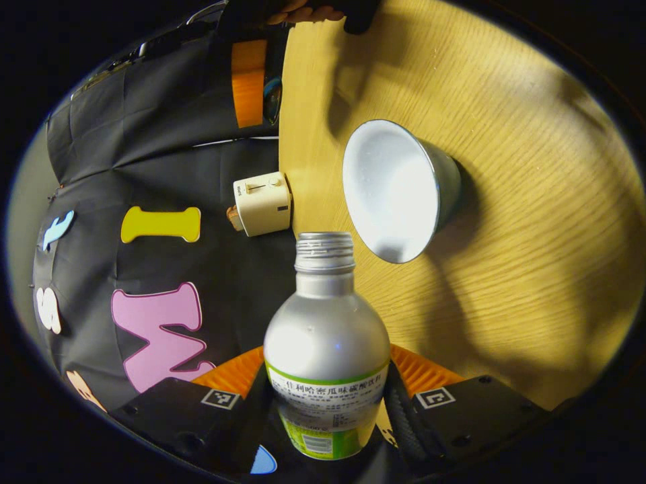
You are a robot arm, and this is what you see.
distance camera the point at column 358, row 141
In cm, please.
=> Around 12.4 centimeters
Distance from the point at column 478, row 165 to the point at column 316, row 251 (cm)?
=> Around 10.5 centimeters
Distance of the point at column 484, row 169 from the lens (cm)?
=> Around 8.8 centimeters
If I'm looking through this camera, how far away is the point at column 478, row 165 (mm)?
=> Around 91 millimeters
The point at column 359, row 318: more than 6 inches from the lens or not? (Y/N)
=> N
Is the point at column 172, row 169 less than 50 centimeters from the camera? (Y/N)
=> N
